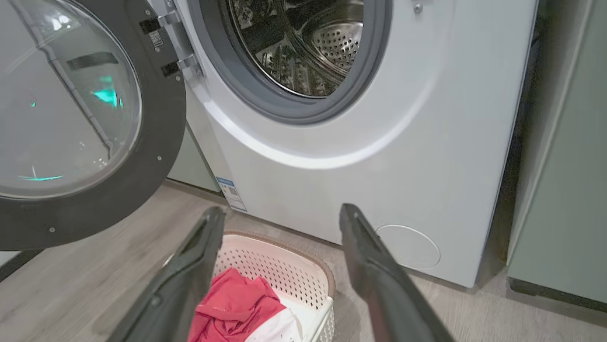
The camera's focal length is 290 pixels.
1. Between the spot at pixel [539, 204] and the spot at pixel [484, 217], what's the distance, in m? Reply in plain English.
Straight-line distance, the spot at pixel [539, 204] to the spot at pixel [484, 217]: 0.063 metres.
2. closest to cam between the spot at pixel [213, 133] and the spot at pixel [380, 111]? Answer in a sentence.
Depth-wise, of the spot at pixel [213, 133] and the spot at pixel [380, 111], the nearer is the spot at pixel [380, 111].
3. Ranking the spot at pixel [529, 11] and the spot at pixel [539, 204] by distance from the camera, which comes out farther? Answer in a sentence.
Of the two, the spot at pixel [529, 11] and the spot at pixel [539, 204], the farther is the spot at pixel [539, 204].
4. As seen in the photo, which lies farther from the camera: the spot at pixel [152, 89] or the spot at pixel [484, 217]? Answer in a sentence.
Of the spot at pixel [152, 89] and the spot at pixel [484, 217], the one with the larger depth is the spot at pixel [152, 89].
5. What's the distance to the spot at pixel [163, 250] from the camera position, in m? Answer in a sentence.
The estimated depth of the spot at pixel [163, 250] from the camera is 0.765 metres.
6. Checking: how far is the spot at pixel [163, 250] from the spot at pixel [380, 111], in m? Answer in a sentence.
Going straight from the spot at pixel [163, 250] to the spot at pixel [380, 111] covers 0.681 metres.
